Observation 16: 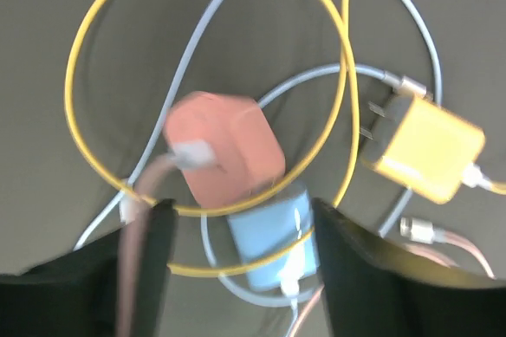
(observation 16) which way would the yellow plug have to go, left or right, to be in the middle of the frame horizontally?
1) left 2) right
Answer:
1
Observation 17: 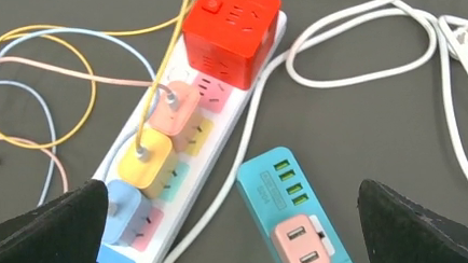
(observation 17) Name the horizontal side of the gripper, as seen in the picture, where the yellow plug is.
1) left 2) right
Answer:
1
